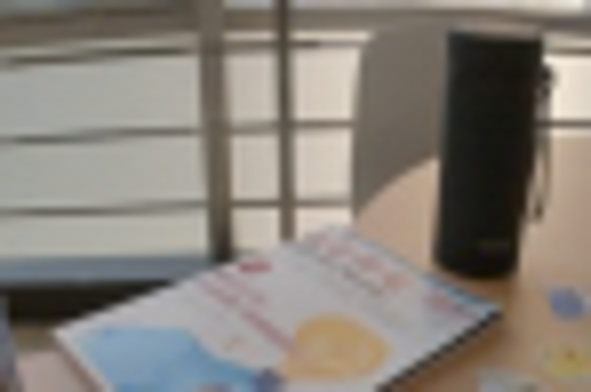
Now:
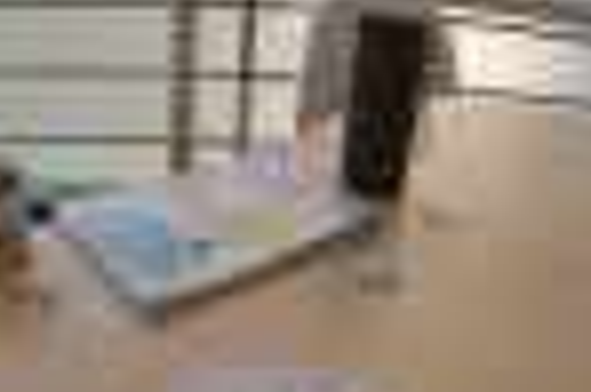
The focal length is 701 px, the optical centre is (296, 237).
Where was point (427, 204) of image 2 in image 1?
[550, 284]
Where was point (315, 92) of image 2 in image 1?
[369, 140]
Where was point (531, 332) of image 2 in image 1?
out of view
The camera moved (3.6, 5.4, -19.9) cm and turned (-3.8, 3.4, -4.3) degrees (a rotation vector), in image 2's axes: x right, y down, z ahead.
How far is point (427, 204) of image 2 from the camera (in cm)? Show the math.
Same point in image 1: (550, 284)
Lens distortion: too large to triangulate
Depth ≈ 80.2 cm
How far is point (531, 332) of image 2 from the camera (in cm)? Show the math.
Same point in image 1: out of view, so can't triangulate
Depth ≈ 60.4 cm
